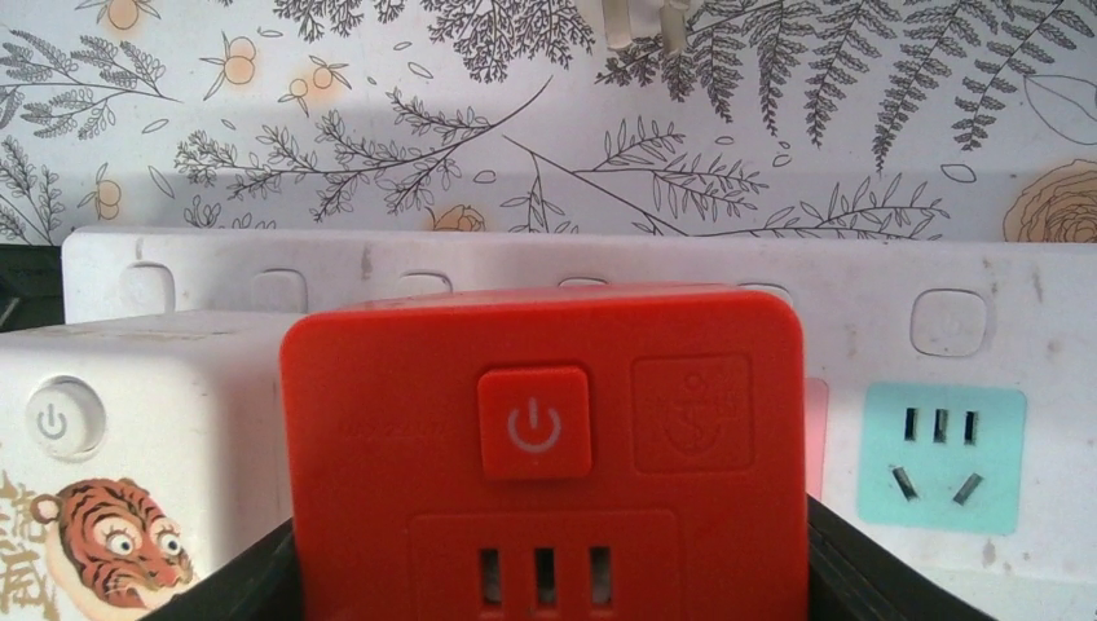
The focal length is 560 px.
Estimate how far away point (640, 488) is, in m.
0.064
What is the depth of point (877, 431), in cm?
12.9
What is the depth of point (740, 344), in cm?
6.3
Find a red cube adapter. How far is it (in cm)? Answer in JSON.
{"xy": [546, 434], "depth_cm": 6.3}
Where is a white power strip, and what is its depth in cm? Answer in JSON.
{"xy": [934, 316], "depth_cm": 12.5}
